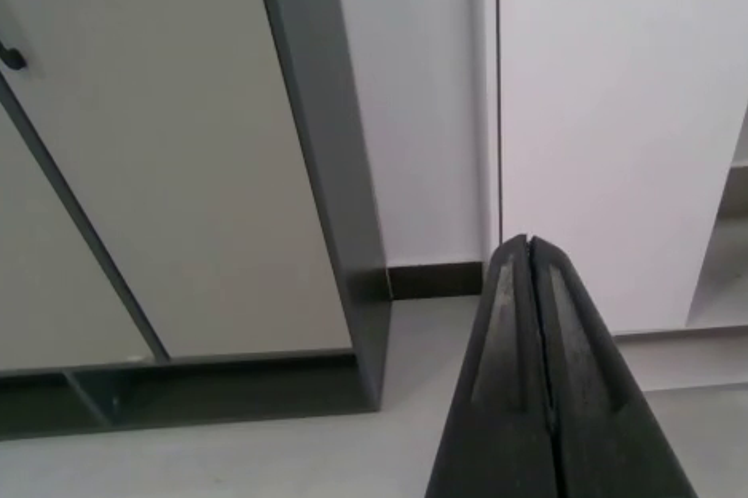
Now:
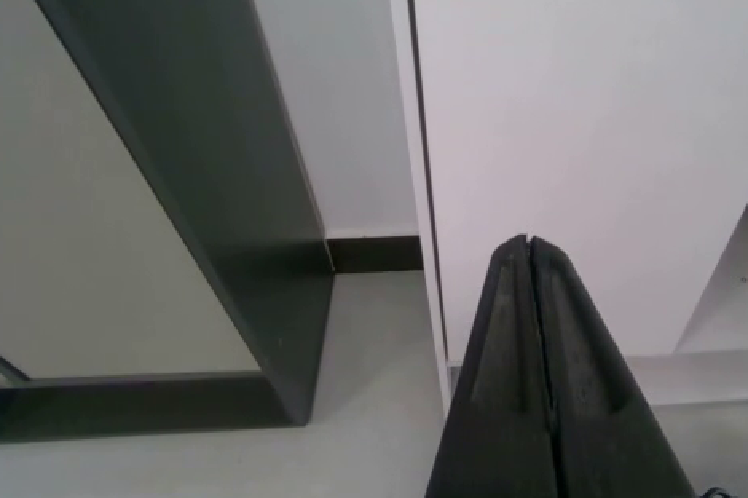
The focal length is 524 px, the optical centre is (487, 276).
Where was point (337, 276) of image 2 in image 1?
[394, 303]
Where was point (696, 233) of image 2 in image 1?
[692, 212]
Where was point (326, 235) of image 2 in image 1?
[388, 264]
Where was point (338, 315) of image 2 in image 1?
[398, 331]
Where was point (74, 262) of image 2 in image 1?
[235, 244]
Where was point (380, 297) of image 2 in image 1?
[432, 317]
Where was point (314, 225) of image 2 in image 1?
[381, 255]
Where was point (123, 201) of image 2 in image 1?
[284, 192]
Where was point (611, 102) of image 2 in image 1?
[624, 110]
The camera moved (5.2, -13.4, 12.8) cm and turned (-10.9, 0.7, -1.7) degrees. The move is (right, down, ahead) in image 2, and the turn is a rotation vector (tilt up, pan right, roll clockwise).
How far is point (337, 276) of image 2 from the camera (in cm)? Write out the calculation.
Match in image 1: (394, 303)
Lens distortion: small
Without the rotation = (394, 303) rotated by (10.9, -0.7, 1.7) degrees = (387, 200)
Shift in y = 200 - 276 = -76 px
Pixels from centre = 200 - 276 = -76 px
Depth = (focal length * move down - pixels from centre * move ahead) / shift = (524 * (-13.4) - (-76) * 12.8) / (-76) = (-7021.6 - (-972.8)) / (-76) = -6048.8 / (-76) = 79.6 cm
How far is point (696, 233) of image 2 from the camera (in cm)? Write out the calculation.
Match in image 1: (692, 212)
Lens distortion: small
Without the rotation = (692, 212) rotated by (10.9, -0.7, 1.7) degrees = (696, 114)
Shift in y = 114 - 233 = -119 px
Pixels from centre = 114 - 276 = -162 px
Depth = (focal length * move down - pixels from centre * move ahead) / shift = (524 * (-13.4) - (-162) * 12.8) / (-119) = (-7021.6 - (-2073.6)) / (-119) = -4948 / (-119) = 41.6 cm
